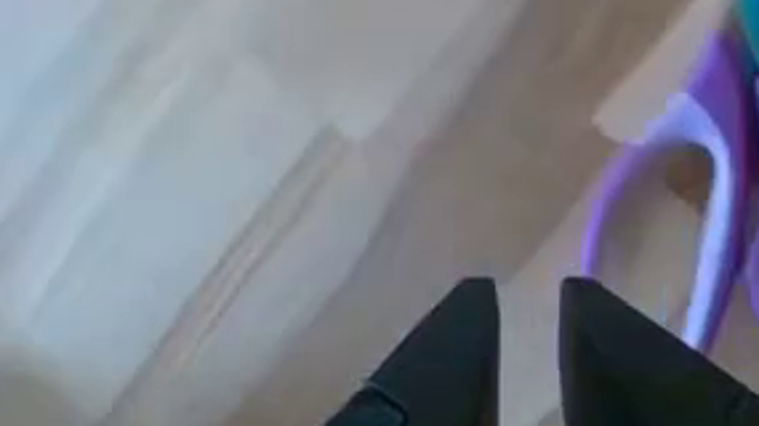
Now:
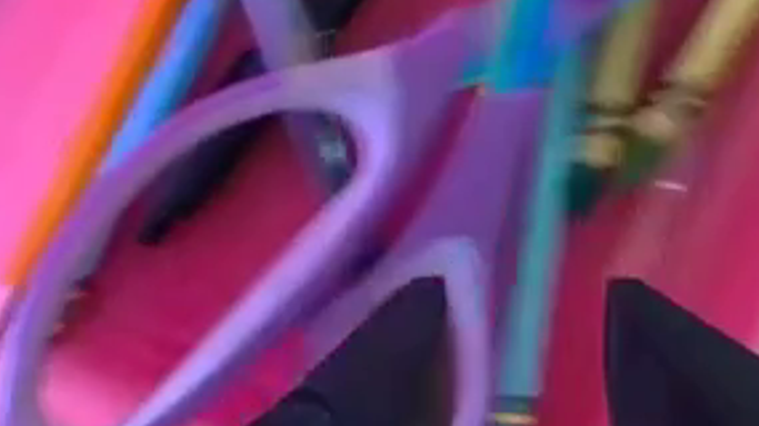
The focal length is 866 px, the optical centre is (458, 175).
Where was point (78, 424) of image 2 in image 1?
out of view
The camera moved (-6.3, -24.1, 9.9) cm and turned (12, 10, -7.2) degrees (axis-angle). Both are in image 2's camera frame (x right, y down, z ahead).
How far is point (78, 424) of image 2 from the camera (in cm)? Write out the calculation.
Match in image 1: out of view, so can't triangulate
Estimated depth ≈ 16.4 cm
